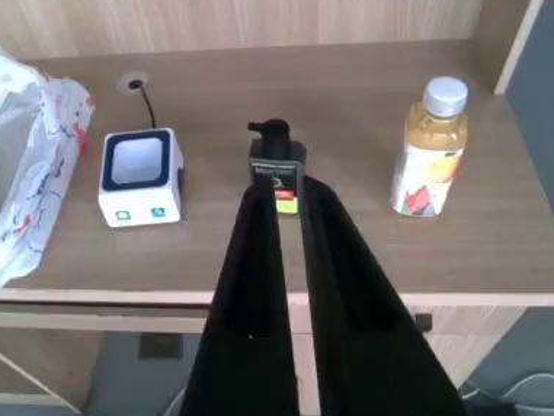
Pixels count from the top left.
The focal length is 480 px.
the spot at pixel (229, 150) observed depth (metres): 0.643
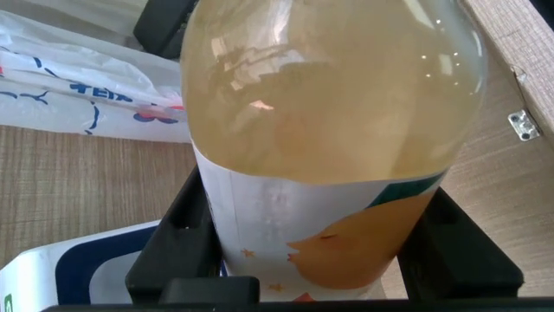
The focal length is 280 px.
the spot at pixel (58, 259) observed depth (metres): 0.155
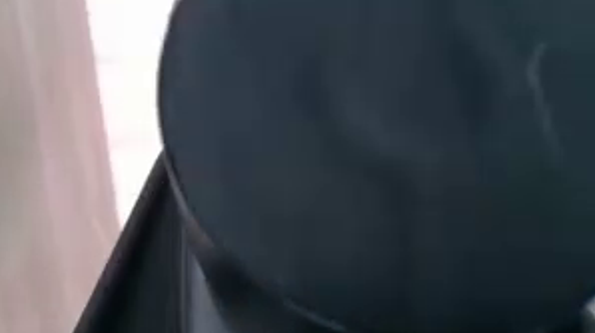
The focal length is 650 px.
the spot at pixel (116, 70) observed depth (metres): 0.544
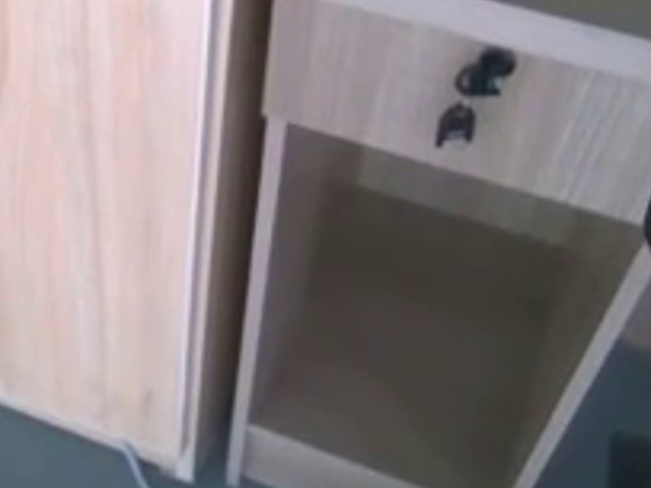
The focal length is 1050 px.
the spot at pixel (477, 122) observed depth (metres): 0.657
